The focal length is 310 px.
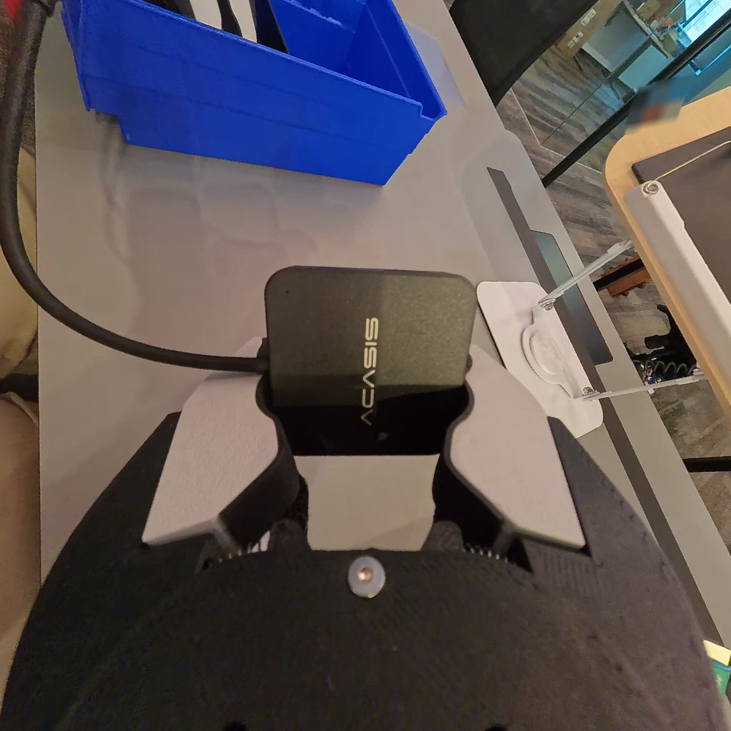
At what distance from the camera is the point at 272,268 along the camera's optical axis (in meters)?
0.275

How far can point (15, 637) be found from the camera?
0.168 meters

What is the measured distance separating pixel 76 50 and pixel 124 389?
0.729 ft

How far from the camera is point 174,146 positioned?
0.262 meters

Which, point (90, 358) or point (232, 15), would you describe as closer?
point (90, 358)

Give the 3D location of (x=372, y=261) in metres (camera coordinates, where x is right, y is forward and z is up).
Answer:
(0.007, 0.336, 0.113)

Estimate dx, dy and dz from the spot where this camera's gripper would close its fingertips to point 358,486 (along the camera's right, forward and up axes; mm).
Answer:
(-6, 99, -106)

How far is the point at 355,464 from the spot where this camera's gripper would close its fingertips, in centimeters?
13.8

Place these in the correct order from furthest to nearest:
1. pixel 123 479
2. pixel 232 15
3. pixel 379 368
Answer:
pixel 232 15, pixel 379 368, pixel 123 479

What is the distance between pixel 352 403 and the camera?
9.7 cm

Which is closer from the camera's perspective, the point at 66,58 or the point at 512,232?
the point at 66,58

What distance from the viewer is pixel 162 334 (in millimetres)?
215

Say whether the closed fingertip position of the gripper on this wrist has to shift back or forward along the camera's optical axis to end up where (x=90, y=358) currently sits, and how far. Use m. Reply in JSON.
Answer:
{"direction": "forward", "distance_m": 0.048}

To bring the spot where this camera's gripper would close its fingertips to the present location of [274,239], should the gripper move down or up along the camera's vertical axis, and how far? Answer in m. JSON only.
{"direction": "up", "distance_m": 0.107}

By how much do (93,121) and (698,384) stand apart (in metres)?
3.822

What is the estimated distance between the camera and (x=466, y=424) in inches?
3.28

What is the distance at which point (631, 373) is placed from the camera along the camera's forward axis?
1.744ft

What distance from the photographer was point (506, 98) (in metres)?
2.811

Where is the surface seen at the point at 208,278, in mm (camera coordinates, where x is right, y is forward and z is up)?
(-125, 244, 69)

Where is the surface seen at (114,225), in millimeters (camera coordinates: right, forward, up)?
(-184, 225, 103)

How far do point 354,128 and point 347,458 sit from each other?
1.002 ft

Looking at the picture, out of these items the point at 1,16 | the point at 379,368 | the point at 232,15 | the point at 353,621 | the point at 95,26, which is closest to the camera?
the point at 353,621

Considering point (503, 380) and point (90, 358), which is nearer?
point (503, 380)

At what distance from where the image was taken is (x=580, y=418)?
0.406 metres

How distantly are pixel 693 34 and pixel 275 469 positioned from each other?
695.3 centimetres

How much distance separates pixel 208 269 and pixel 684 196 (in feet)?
1.365

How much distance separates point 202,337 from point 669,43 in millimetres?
6742
